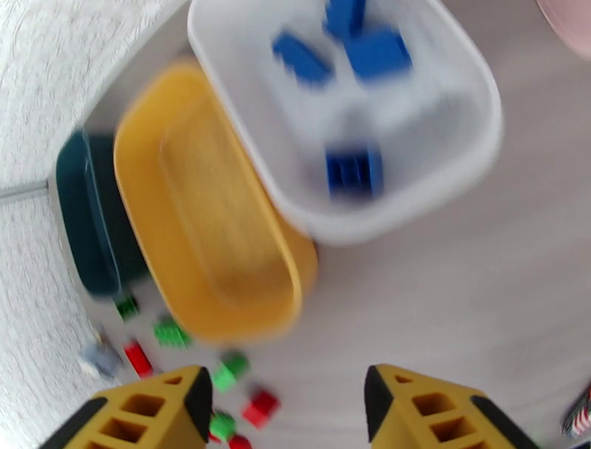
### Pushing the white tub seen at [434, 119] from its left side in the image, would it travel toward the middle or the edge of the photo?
The edge.

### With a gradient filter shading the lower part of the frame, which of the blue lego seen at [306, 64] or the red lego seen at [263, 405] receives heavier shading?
The red lego.

